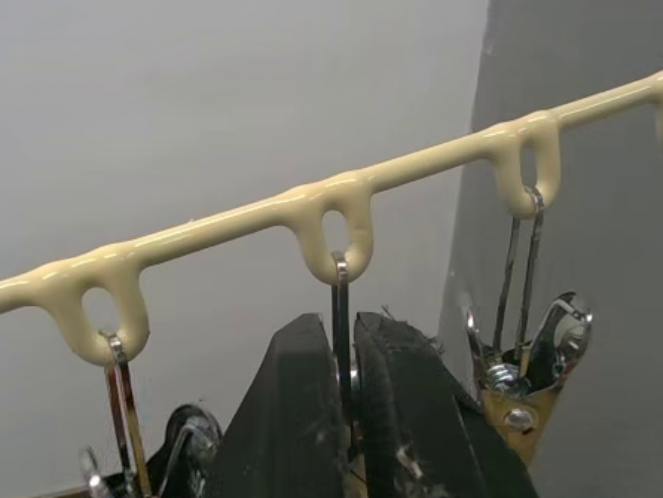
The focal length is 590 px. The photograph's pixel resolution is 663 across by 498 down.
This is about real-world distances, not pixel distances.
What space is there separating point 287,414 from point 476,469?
0.023 metres

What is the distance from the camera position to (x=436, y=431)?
6.8 cm

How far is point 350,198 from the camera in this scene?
108 millimetres

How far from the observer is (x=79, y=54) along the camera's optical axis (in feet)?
2.325

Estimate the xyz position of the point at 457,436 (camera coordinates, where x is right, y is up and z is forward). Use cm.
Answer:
(1.4, -2.2, 6.7)

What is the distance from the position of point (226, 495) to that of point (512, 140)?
0.092 metres

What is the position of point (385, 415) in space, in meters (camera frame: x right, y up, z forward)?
(0.007, -0.021, 0.073)

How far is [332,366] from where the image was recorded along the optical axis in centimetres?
8.0

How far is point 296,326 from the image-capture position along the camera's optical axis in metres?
0.091

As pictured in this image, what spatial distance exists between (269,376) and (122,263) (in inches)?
1.46

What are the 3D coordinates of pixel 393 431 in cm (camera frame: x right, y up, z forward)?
(0.7, -2.2, 6.9)

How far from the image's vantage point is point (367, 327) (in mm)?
90

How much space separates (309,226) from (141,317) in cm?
3.4

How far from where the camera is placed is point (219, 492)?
0.207ft

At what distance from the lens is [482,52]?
914 mm

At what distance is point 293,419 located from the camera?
0.069 meters
